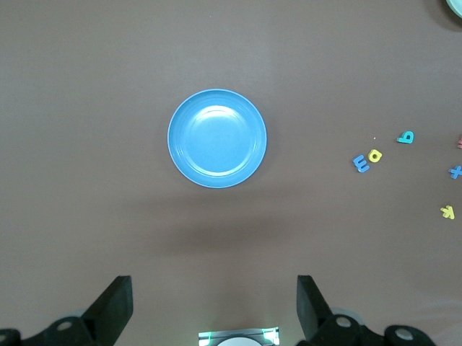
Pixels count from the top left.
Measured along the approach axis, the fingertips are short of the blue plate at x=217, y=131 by 42 cm.
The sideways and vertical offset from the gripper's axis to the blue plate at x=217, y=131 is 2 cm to the left and 12 cm up.
